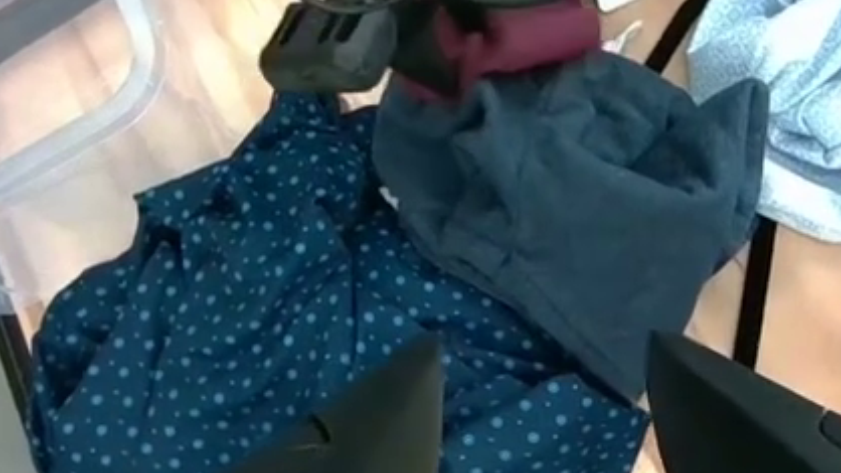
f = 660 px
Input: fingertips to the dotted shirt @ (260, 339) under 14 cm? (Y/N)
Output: N.
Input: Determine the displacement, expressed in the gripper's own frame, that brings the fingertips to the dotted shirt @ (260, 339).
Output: Left by 13.2 cm; down by 10.0 cm; forward by 20.2 cm.
